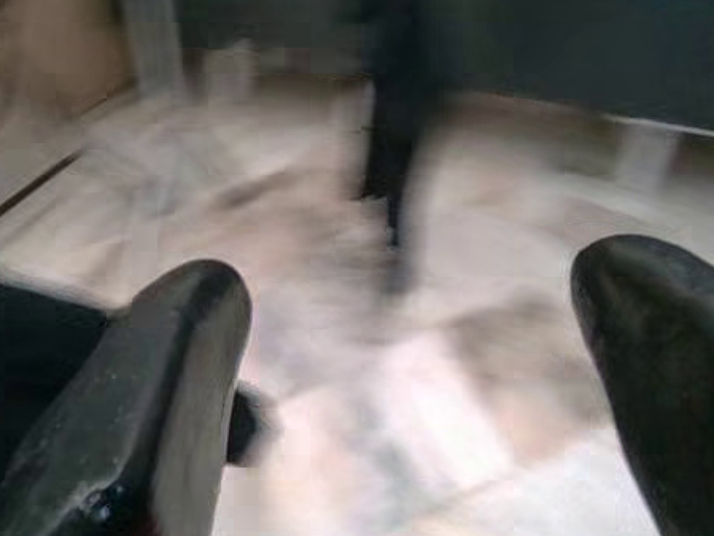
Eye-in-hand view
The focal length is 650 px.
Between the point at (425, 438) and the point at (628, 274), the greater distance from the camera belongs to the point at (425, 438).
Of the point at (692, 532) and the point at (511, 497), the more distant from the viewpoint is the point at (511, 497).
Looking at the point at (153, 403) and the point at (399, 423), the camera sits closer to the point at (153, 403).
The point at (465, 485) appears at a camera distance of 92 cm.
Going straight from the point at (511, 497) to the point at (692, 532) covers 91 cm.
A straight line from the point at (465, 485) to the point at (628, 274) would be 90 cm long.
